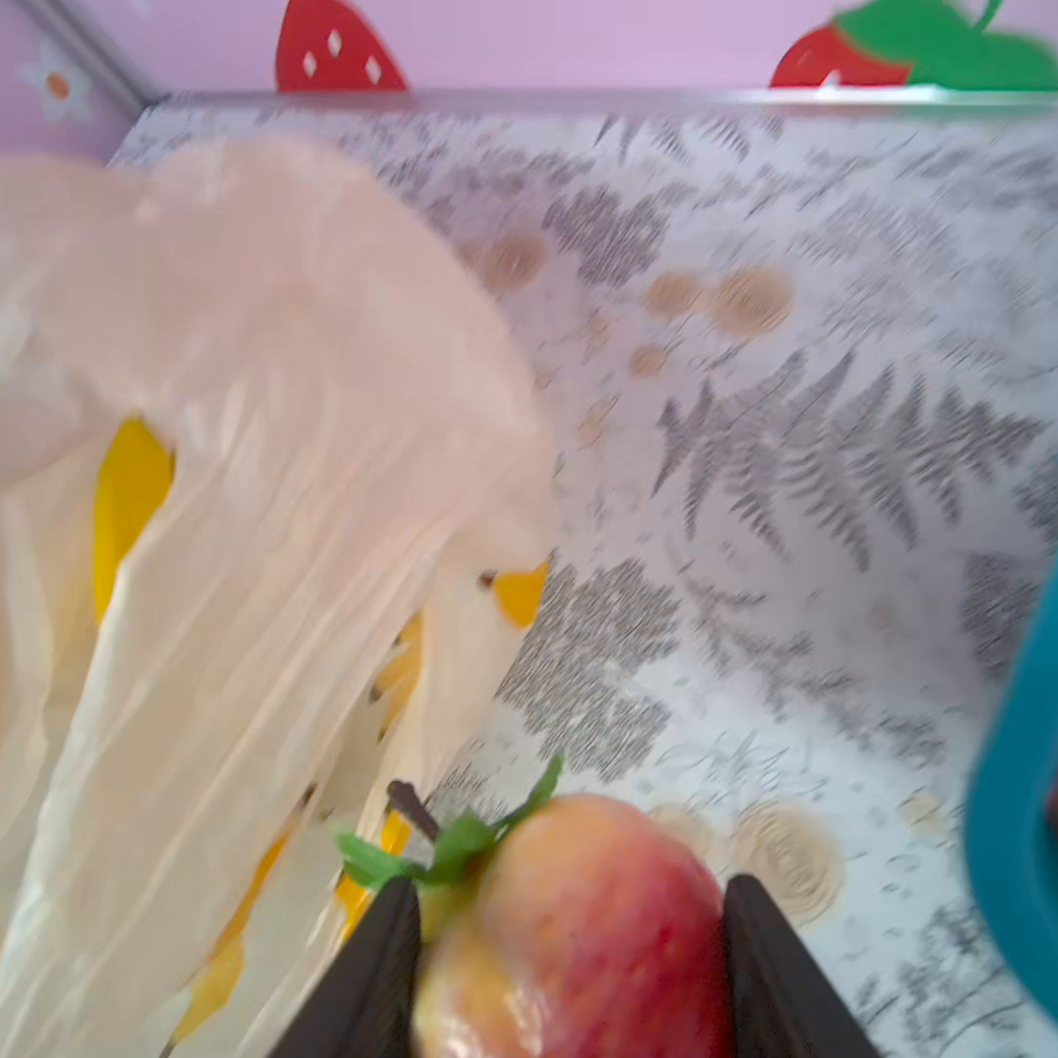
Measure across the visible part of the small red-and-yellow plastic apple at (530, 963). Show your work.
Physical size ≈ 3.8 cm
Opposite edges: (423, 965), (724, 961)
Apparent size = √((724 - 423)² + (965 - 961)²) = 301 px
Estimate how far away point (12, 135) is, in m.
0.589
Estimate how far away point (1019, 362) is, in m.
0.267
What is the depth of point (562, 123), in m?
0.413
